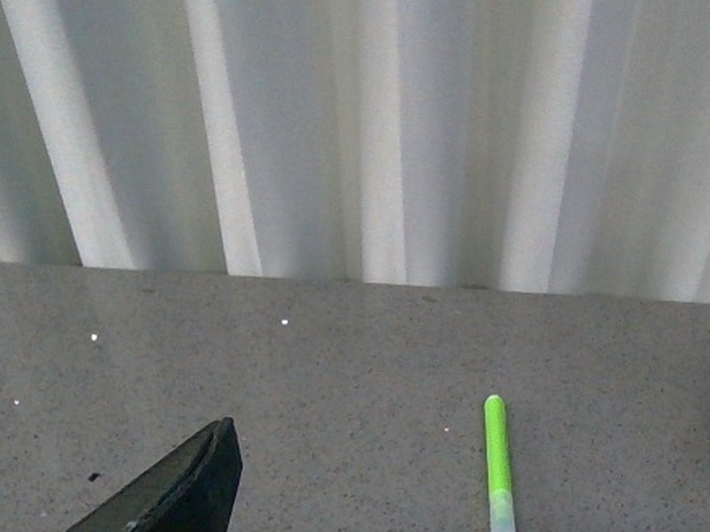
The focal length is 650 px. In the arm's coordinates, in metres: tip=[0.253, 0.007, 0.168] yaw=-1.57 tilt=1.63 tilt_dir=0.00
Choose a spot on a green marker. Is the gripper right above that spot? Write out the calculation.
Green marker: pixel (502, 503)
Where the gripper would land: below the image
Error right in the image ≈ 0.043 m
Error up in the image ≈ 0.237 m
Image right, in the arm's axes = (cos(yaw), sin(yaw)) = (cos(-1.57), sin(-1.57)) = (0.001, -1.000)
Image up, in the arm's axes = (-sin(yaw), cos(yaw)) = (1.000, 0.001)
Move = error right * image right + error up * image up = 0.043 * (0.001, -1.000) + 0.237 * (1.000, 0.001) = (0.237, -0.043) m
New position = tip + move = (0.253, 0.007) + (0.237, -0.043) = (0.490, -0.036) m
Length of the move = sqrt(0.237^2 + (-0.043)^2) = 0.241 m
Lined up (within 0.02 m)? 0.241 >= 0.02, so no
